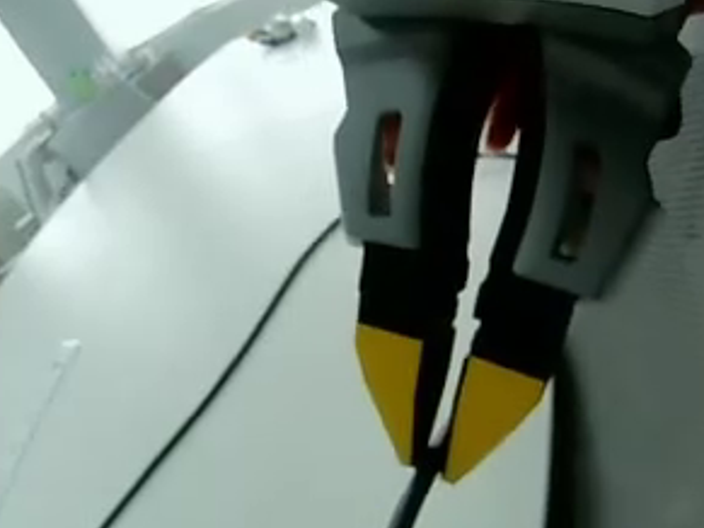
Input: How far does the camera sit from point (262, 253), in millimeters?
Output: 552
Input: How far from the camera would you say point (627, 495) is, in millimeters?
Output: 221
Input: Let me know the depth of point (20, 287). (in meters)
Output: 0.917
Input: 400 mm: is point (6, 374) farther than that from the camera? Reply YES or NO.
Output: YES
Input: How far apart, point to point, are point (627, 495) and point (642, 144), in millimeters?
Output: 212
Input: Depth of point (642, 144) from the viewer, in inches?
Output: 3.6
